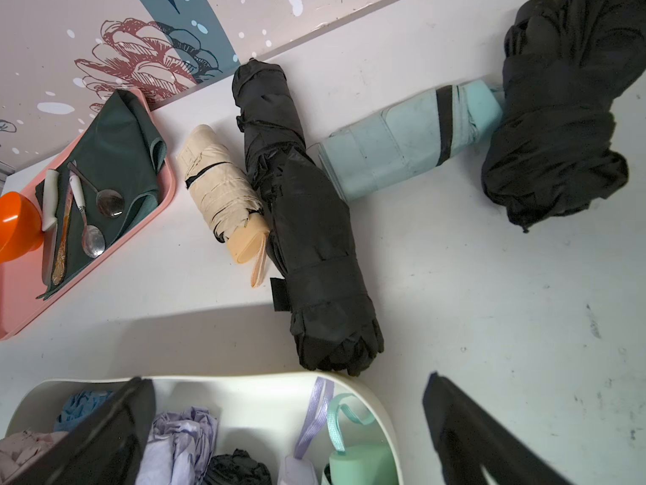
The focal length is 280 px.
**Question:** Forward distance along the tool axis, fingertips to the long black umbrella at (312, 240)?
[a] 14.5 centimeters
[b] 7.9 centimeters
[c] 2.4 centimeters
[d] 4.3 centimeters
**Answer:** [a] 14.5 centimeters

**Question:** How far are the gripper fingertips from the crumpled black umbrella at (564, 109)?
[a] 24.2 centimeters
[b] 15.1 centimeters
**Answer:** [a] 24.2 centimeters

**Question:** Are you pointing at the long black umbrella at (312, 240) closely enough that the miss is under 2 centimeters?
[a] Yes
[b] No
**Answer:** [b] No

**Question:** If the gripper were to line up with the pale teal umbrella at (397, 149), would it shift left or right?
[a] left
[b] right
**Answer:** [b] right

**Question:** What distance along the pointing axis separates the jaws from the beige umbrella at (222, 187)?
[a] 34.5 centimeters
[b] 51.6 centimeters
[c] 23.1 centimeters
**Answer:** [c] 23.1 centimeters

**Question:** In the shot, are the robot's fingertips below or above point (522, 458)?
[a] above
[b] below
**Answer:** [a] above

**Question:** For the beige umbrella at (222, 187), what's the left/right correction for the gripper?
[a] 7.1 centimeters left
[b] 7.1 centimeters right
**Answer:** [a] 7.1 centimeters left

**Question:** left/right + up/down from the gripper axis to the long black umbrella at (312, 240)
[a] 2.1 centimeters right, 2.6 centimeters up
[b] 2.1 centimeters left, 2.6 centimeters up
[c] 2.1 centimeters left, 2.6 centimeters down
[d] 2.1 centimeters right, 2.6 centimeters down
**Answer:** [d] 2.1 centimeters right, 2.6 centimeters down

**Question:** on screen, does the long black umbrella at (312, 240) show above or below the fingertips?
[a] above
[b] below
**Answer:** [a] above

